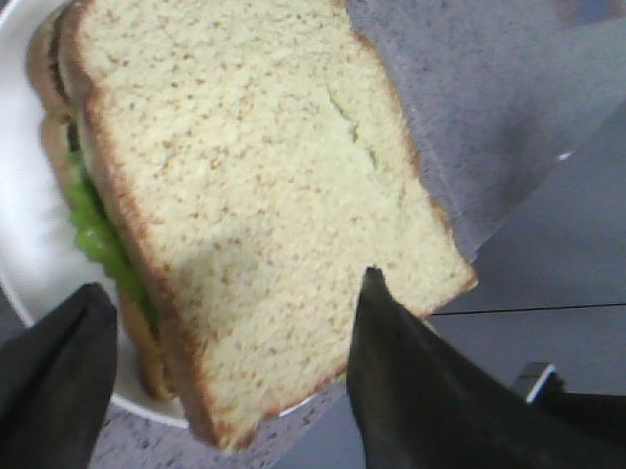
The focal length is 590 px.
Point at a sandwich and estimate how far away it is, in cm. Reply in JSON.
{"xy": [225, 132], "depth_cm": 18.1}
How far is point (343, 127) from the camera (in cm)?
19.8
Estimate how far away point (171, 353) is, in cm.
17.8
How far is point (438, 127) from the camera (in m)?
0.359
